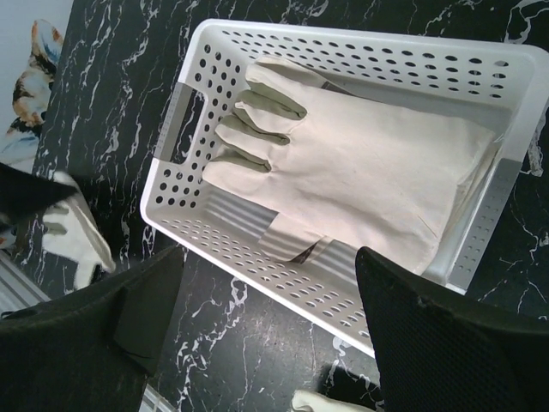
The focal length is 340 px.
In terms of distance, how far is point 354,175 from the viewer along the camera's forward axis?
11.73 inches

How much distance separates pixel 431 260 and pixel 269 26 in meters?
0.232

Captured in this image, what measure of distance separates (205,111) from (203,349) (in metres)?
0.275

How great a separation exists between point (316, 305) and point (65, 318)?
0.697ft

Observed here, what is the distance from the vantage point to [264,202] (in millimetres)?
325

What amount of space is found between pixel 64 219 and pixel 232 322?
278 mm

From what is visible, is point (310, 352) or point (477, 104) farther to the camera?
point (310, 352)

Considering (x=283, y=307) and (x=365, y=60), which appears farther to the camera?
(x=283, y=307)

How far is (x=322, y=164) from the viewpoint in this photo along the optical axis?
1.030 feet

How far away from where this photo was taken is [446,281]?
207 mm

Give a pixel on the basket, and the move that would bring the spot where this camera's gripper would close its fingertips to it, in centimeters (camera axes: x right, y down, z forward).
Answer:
[283,296], offset (0.9, 4.7, 10.8)

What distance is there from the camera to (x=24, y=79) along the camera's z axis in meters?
0.653

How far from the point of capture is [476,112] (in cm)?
26.7

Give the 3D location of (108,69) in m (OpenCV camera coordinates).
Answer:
(-0.273, -0.229, 0.546)

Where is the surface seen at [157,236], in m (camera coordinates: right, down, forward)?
(-0.159, 0.036, 0.454)

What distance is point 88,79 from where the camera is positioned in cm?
57.3

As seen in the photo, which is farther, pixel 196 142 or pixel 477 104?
pixel 196 142

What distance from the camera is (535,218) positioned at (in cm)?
24.9
